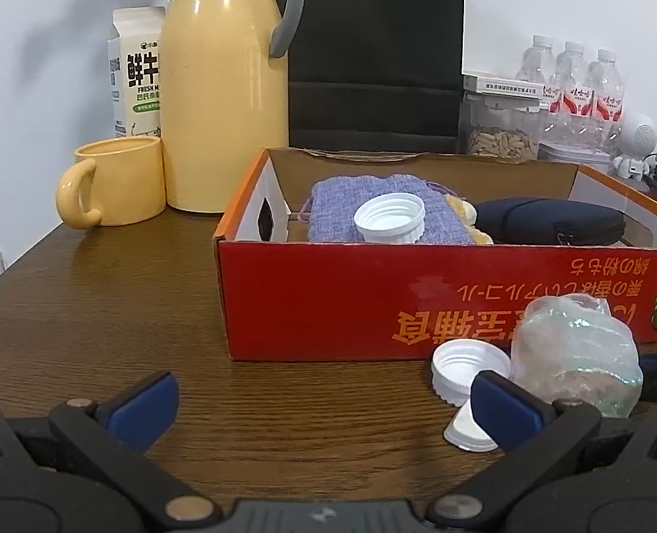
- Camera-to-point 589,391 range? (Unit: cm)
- 14.9 cm.
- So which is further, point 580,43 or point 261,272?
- Looks like point 580,43.
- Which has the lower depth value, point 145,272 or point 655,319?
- The nearer one is point 655,319.
